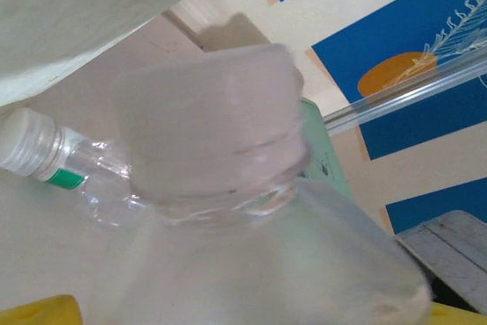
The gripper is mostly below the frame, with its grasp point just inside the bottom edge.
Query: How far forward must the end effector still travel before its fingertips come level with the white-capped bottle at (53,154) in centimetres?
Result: 12.7 cm.
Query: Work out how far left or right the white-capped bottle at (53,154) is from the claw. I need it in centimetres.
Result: Left 10.4 cm.
